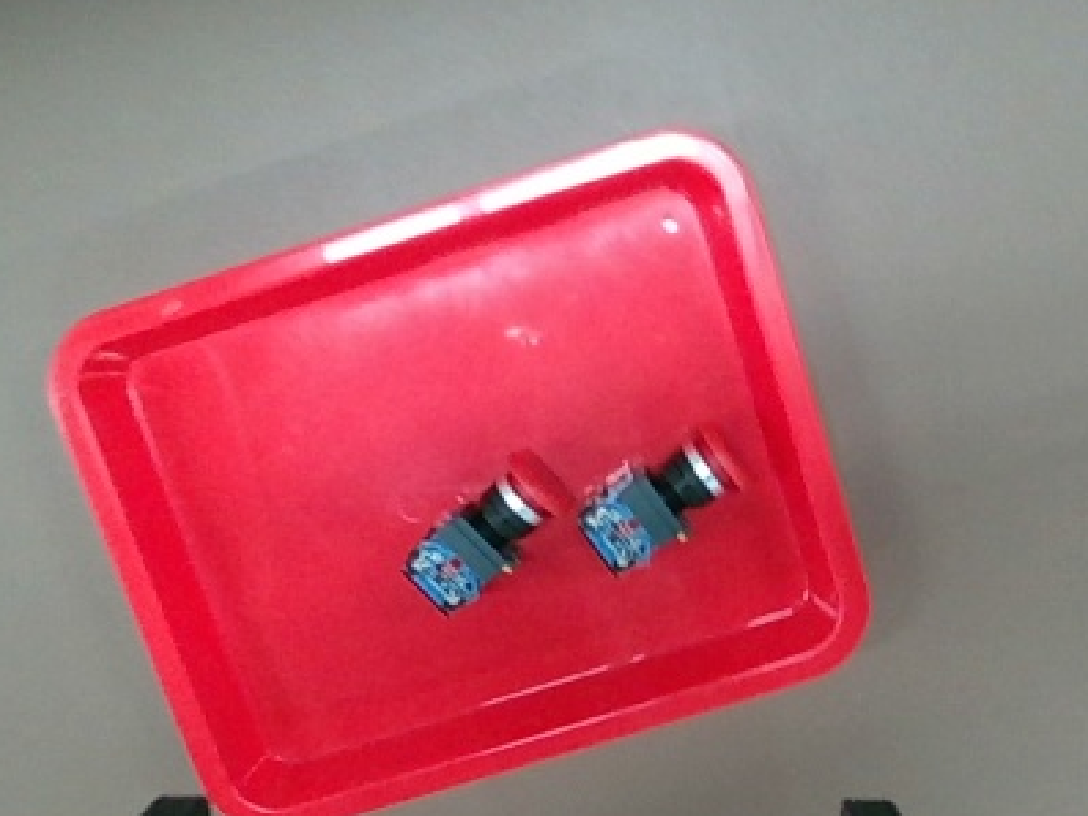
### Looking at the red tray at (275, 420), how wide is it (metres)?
Best guess: 0.332 metres.

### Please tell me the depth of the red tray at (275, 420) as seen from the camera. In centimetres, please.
51.1 centimetres or so.

